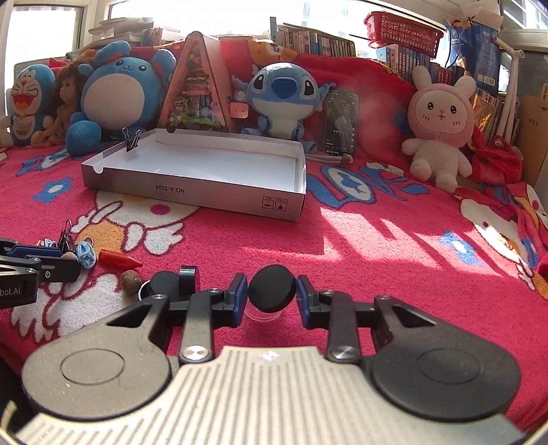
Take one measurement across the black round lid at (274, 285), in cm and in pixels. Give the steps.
Actual span ≈ 2.8 cm
Endpoints: (255, 306), (289, 271)
Span in pixels = sqrt((289 - 255)^2 + (306 - 271)^2) = 49 px
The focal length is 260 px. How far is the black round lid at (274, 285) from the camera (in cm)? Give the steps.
Depth = focal length * actual span / span in pixels = 260 * 2.8 / 49 = 14.9 cm
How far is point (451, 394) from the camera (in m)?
0.034
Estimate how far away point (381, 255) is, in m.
0.243
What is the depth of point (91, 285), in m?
0.161
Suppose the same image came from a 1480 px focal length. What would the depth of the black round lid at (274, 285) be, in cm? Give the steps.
Depth = focal length * actual span / span in pixels = 1480 * 2.8 / 49 = 84.6 cm
